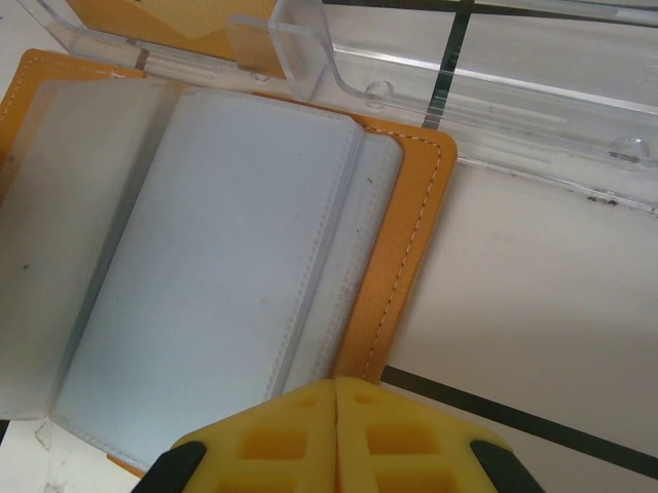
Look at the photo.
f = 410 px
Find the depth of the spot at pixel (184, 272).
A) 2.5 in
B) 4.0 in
B)
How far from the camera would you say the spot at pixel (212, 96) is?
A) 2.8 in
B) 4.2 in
B)
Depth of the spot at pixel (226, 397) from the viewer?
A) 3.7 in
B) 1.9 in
A)
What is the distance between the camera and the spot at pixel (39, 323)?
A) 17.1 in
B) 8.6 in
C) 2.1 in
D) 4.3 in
D)
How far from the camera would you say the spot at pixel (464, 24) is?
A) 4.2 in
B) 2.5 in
A)
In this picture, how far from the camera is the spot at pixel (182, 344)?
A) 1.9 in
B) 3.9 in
B)
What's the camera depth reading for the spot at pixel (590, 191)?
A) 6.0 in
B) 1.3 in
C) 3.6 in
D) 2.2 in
C)
